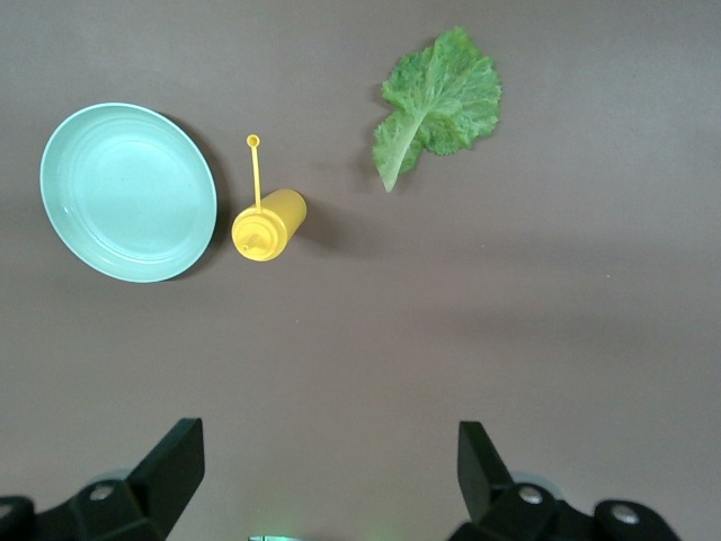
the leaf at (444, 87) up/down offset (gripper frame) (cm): up: 22
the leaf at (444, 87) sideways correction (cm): right: 10
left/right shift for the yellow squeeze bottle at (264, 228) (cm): left: 7
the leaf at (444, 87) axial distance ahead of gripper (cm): 31
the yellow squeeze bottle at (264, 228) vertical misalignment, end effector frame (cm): up: 7
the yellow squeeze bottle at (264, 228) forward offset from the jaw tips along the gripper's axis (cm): 21
